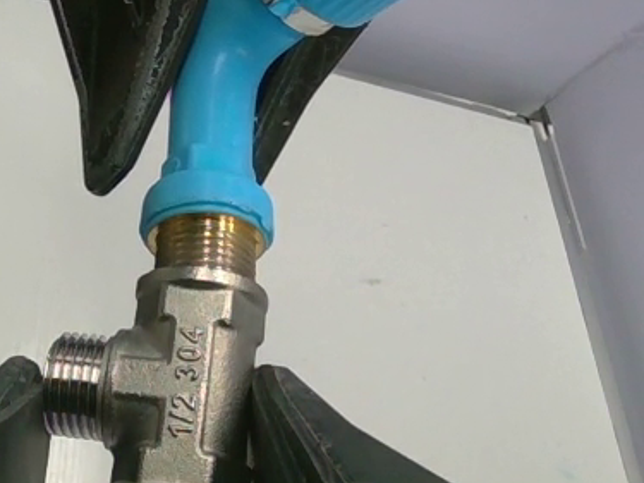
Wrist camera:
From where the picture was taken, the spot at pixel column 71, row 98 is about 68.5 cm away.
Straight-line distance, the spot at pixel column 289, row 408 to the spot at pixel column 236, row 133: 6.6 cm.
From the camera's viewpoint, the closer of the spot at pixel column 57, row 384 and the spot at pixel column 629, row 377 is the spot at pixel column 57, row 384.
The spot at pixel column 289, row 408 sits 11.1 cm from the camera.
